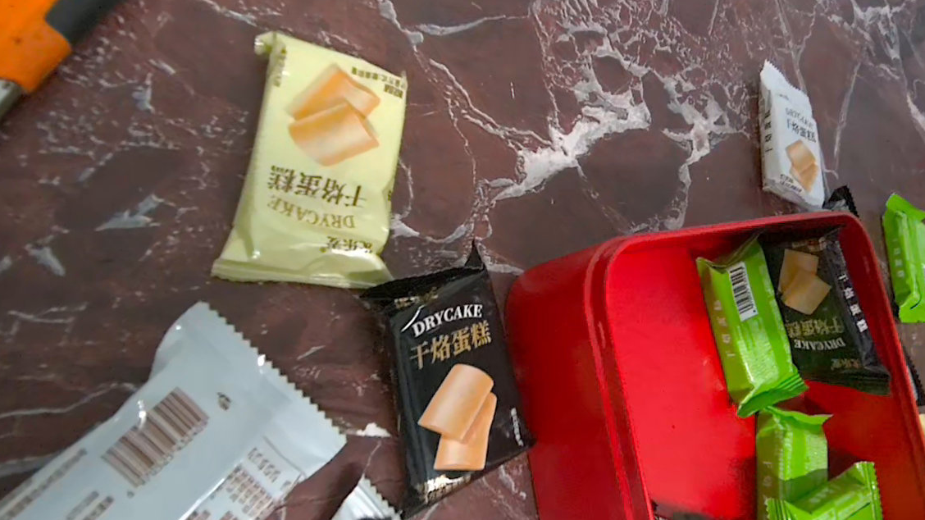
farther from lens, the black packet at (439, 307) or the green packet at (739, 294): green packet
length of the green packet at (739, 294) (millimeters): 74
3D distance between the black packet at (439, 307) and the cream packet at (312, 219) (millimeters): 48
